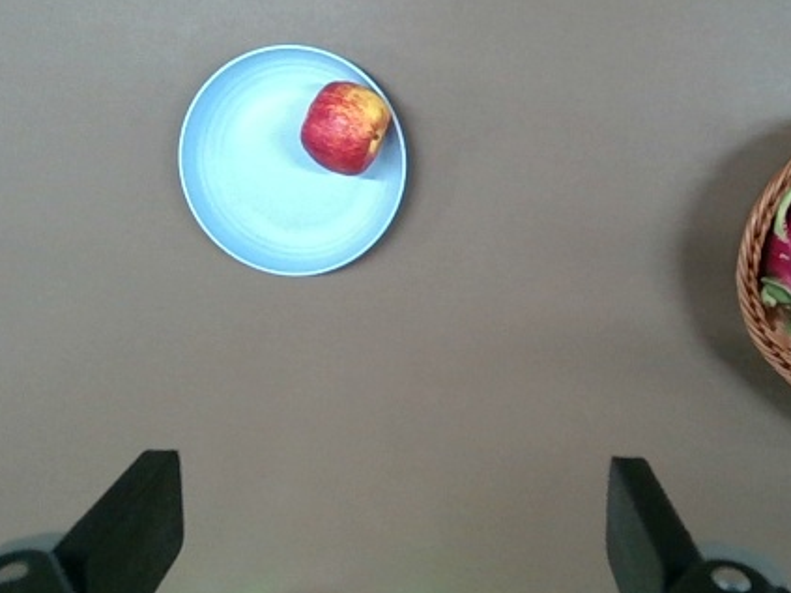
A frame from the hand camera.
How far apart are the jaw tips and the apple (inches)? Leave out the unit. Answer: 16.9
